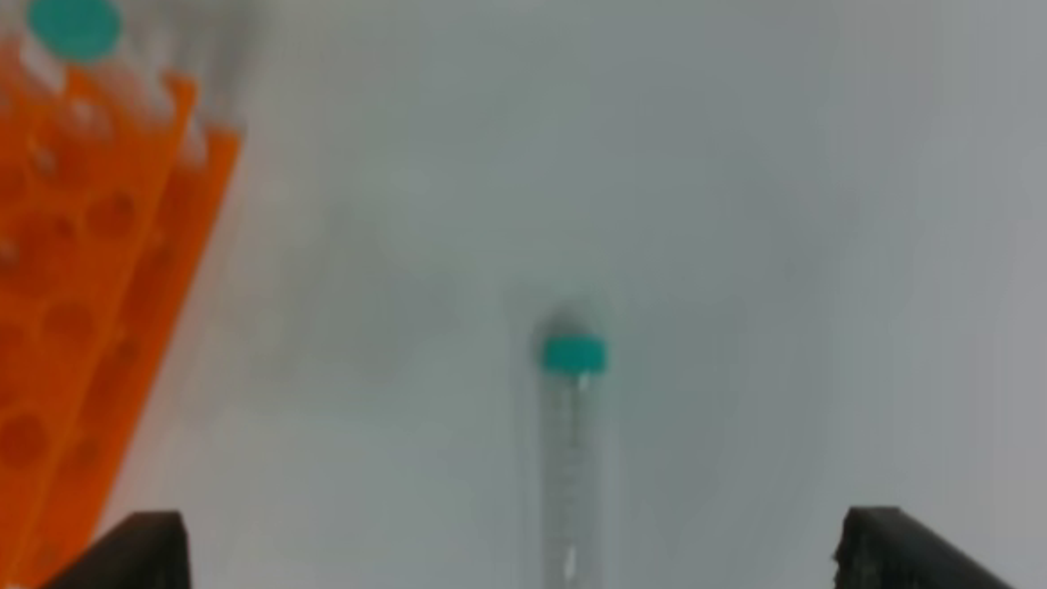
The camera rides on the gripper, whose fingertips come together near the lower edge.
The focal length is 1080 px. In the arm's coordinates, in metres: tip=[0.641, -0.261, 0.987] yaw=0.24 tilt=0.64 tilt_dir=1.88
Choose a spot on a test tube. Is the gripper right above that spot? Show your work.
Test tube: pixel (575, 502)
Spot straight below the gripper: (500, 574)
Gap right in the image ≈ 0.024 m
Gap up in the image ≈ 0.022 m
Image right, in the arm's axes = (cos(yaw), sin(yaw)) = (cos(0.24), sin(0.24)) = (0.971, 0.238)
Image up, in the arm's axes = (-sin(yaw), cos(yaw)) = (-0.238, 0.971)
Move = gap right × image right + gap up × image up = 0.024 × (0.971, 0.238) + 0.022 × (-0.238, 0.971) = (0.018, 0.027) m
Target = tip + move = (0.641, -0.261) + (0.018, 0.027) = (0.659, -0.234) m
Distance to move = √(0.018² + 0.027²) = 0.032 m
Lined up (within 0.02 m)? 0.032 ≥ 0.02, so no
